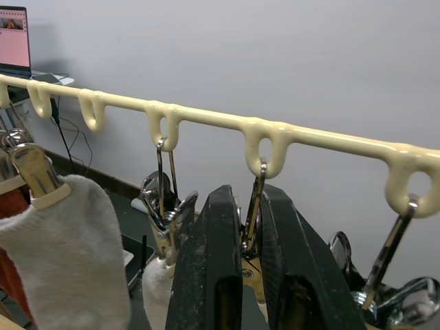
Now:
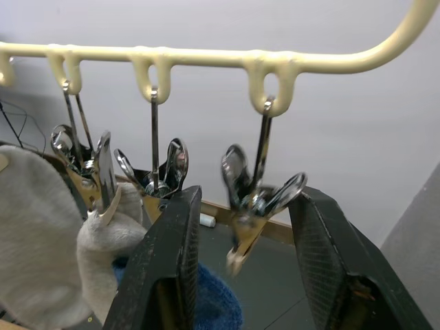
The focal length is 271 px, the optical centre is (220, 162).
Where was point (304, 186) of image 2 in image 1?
on the gripper
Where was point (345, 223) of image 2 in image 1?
on the gripper
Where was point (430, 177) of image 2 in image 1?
out of view
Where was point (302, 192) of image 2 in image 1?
on the gripper
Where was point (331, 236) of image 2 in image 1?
on the gripper
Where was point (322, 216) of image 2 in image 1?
on the gripper
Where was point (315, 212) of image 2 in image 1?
on the gripper
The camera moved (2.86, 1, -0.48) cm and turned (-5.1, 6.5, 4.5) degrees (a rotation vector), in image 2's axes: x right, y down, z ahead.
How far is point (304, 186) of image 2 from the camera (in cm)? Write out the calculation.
Same point in image 1: it moves with the camera, so can't triangulate
Estimated depth ≈ 8.9 cm
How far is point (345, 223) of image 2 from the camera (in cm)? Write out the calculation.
Same point in image 1: it moves with the camera, so can't triangulate
Estimated depth ≈ 7.2 cm
